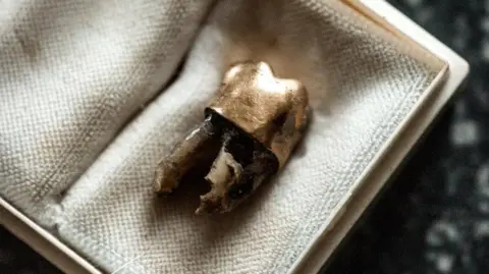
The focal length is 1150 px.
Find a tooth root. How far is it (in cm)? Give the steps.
Position in the image: (185, 157)
Opposite edges: (154, 190), (214, 127)
Apparent span = sqrt((214 - 154)^2 + (190 - 127)^2) = 87 px
True span ≈ 1.0 cm
Distance = focal length * true span / apparent span = 1150 * 1.0 / 87 = 13.2 cm
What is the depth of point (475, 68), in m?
0.148
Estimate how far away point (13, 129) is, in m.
0.135
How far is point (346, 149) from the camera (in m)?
0.133
